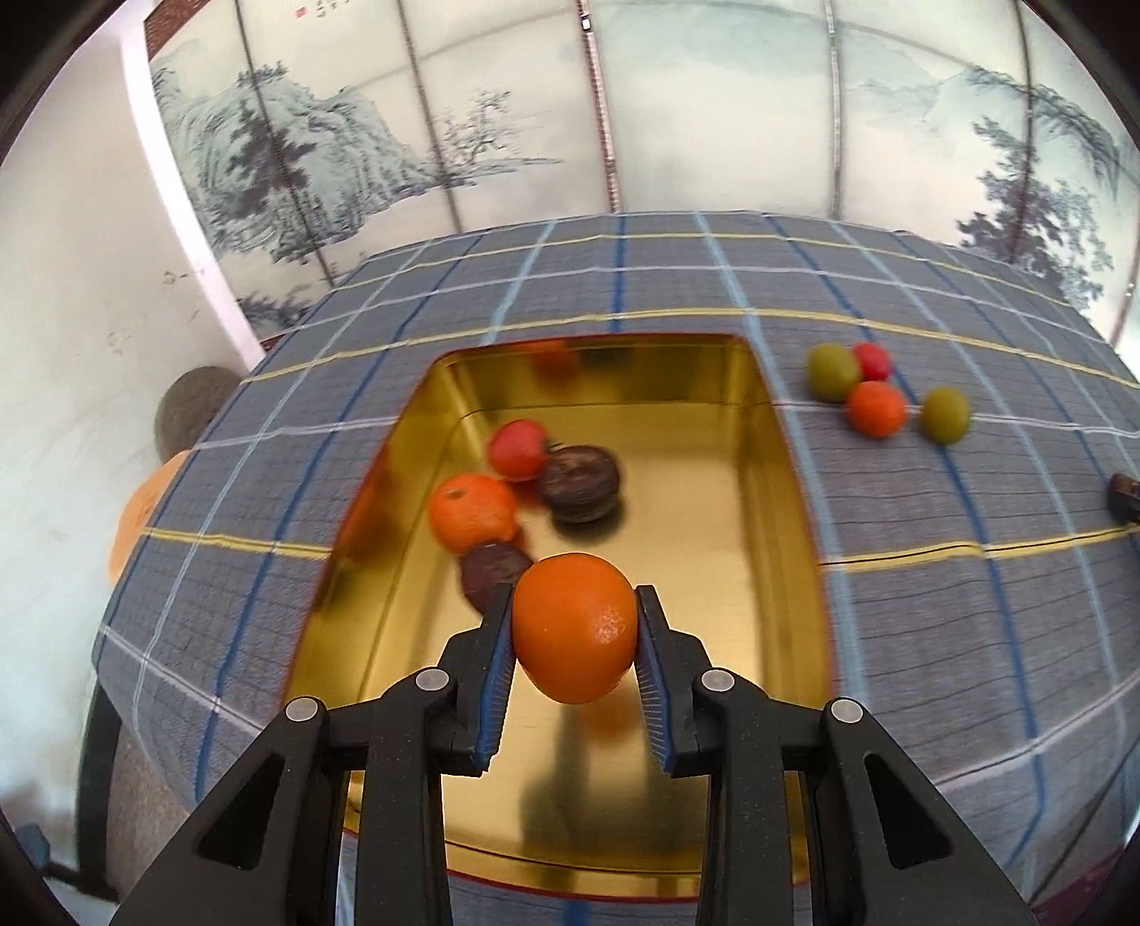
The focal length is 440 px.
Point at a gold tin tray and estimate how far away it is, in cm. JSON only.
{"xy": [576, 808], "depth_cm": 12.5}
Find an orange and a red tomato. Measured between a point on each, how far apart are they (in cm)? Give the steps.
Orange: at (576, 609), depth: about 9.2 cm
Red tomato: at (520, 445), depth: about 21.1 cm
Gap in the image plane: about 5.2 cm
Depth gap = 21.1 - 9.2 = 11.9 cm
Total distance = sqrt(gap in the image plane^2 + depth gap^2) = sqrt(5.2^2 + 11.9^2) = 13.0 cm
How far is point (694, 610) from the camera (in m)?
0.170
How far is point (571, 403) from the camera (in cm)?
25.9
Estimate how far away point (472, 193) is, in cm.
93.1
